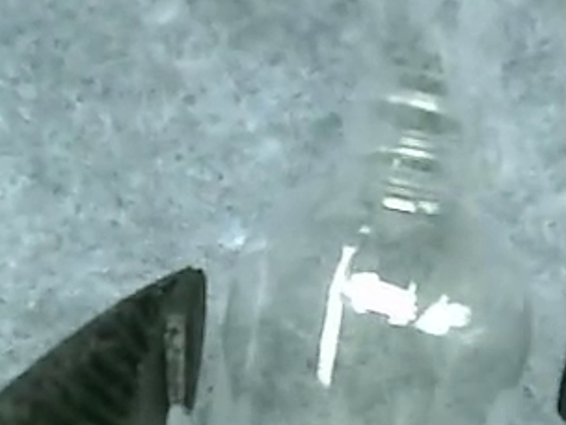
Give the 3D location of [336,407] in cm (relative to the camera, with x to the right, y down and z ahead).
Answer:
(0.8, 3.1, 13.7)

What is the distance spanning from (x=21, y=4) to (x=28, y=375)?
0.057 meters

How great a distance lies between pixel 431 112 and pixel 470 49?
0.037ft

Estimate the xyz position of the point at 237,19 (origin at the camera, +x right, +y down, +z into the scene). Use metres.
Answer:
(-0.007, -0.029, 0.125)

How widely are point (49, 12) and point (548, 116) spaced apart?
7.8 cm

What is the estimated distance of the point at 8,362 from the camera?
0.146 metres

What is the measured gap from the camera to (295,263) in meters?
0.133

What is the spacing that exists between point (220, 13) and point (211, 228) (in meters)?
0.035

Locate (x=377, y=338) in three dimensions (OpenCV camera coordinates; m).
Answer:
(0.015, 0.019, 0.133)

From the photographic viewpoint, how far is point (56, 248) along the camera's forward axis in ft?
0.455

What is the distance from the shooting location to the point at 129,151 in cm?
13.3

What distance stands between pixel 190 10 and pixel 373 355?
0.198 feet

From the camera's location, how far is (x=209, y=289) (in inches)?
5.46

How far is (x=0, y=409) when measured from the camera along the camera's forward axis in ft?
0.313

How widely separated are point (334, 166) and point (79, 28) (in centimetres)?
4.5

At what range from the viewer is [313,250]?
0.132 metres

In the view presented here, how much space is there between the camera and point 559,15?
0.124 metres

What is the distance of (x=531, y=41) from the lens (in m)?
0.126
